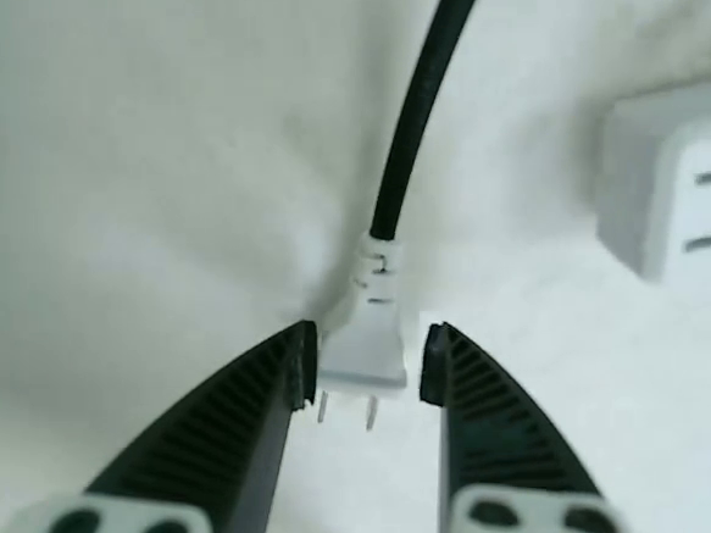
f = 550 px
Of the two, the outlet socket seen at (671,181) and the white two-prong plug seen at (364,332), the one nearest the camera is the outlet socket.
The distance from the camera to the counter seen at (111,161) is 11.3 cm.
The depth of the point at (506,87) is 10.5 cm.
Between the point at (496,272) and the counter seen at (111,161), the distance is 8.7 cm.
